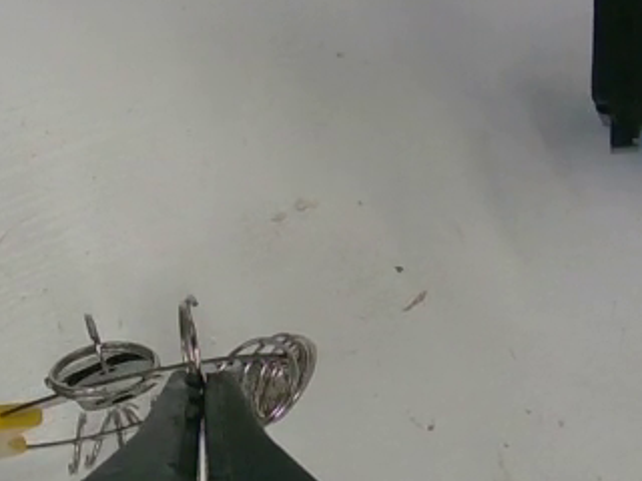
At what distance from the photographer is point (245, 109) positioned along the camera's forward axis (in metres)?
0.37

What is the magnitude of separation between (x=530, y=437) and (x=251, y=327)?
0.14 meters

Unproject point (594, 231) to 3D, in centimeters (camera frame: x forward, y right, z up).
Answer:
(40.3, 13.2, 0.4)

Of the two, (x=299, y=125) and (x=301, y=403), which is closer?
(x=301, y=403)

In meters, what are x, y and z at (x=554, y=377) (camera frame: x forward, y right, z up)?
(0.372, 0.106, -0.064)

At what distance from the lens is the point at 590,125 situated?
1.385ft

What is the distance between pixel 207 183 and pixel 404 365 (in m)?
0.12

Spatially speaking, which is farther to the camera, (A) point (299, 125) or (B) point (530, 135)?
(B) point (530, 135)

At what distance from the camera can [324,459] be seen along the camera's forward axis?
33.0 cm

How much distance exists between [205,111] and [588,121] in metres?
0.20

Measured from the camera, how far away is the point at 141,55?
363 mm

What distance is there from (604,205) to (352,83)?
13.9 cm

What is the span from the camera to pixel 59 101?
34.5cm

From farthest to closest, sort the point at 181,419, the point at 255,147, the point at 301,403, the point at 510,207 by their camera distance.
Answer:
the point at 510,207, the point at 255,147, the point at 301,403, the point at 181,419

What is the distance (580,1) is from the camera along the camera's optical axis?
44.5 cm

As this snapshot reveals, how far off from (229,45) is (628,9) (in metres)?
0.17

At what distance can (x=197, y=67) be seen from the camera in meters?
0.37

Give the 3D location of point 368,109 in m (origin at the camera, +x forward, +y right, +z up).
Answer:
(0.388, 0.022, 0.063)

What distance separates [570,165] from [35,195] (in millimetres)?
260

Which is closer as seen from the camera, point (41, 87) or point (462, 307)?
point (41, 87)

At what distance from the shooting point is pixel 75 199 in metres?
0.33

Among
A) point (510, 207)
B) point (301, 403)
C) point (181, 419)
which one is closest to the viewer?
point (181, 419)

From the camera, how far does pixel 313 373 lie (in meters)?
0.34
